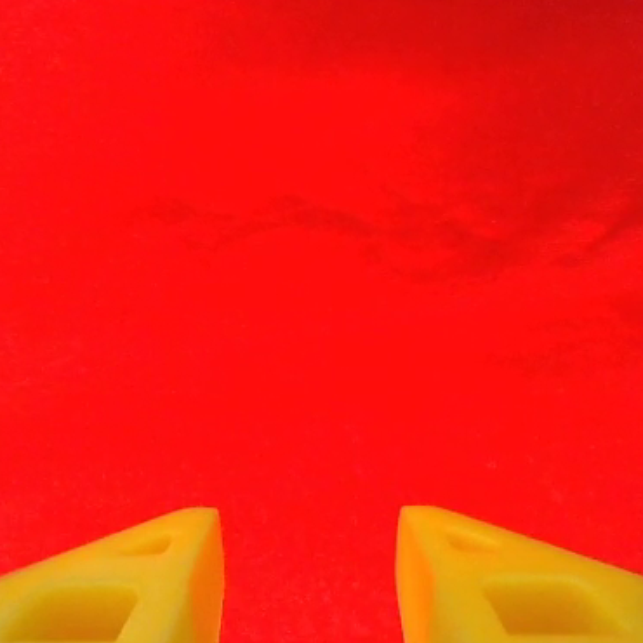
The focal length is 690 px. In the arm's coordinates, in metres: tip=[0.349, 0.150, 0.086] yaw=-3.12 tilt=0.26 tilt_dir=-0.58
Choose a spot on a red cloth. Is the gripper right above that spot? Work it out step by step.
Red cloth: at (306, 200)
Where the gripper would land: (369, 344)
Offset right in the picture ≈ -0.014 m
Offset up in the picture ≈ 0.033 m
Picture right, in the arm's axes = (cos(yaw), sin(yaw)) = (cos(-3.12), sin(-3.12)) = (-1.000, -0.022)
Picture up, in the arm's axes = (-sin(yaw), cos(yaw)) = (0.022, -1.000)
Move = offset right · picture right + offset up · picture up = -0.014 · (-1.000, -0.022) + 0.033 · (0.022, -1.000) = (0.015, -0.033) m
New position = tip + move = (0.349, 0.150) + (0.015, -0.033) = (0.364, 0.117) m
Distance to move = √(0.015² + (-0.033)²) = 0.036 m
Lined up (within 0.02 m)? 0.036 ≥ 0.02, so no
